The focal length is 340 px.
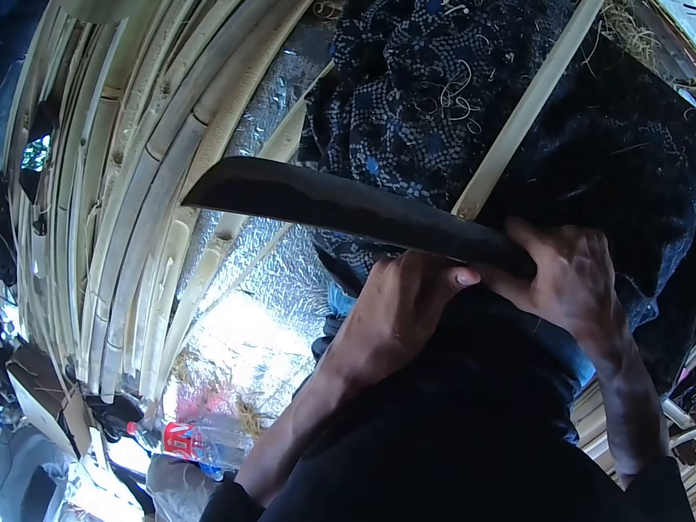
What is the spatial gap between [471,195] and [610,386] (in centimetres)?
23.1

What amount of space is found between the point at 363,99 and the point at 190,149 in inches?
8.76

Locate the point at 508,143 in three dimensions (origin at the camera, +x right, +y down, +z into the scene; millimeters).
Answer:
(127, -100, 245)

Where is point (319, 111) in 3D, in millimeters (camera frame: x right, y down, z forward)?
(-32, -151, 320)

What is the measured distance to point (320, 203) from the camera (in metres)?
0.24

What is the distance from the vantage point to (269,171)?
0.771ft

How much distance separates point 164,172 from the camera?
0.38m

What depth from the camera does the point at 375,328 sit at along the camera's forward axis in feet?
0.85

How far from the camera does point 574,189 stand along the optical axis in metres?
0.28

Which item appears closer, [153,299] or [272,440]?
[272,440]

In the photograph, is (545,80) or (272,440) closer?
(545,80)

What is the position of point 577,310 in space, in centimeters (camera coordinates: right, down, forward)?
(19.4, 3.9, 23.9)

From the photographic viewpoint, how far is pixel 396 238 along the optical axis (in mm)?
260

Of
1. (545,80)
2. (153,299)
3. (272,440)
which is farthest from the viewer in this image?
(153,299)

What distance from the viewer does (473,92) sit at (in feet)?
0.79

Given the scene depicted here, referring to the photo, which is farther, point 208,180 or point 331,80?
point 331,80

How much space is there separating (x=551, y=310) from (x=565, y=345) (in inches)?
3.05

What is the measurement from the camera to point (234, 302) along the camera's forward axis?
48.4 centimetres

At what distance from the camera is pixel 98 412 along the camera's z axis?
2.247 ft

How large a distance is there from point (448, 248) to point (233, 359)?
0.46 m

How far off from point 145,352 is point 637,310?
75.7cm

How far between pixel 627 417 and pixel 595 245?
7.42 inches

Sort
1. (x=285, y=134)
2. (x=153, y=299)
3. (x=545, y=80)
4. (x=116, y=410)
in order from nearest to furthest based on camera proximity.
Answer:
(x=545, y=80)
(x=285, y=134)
(x=153, y=299)
(x=116, y=410)
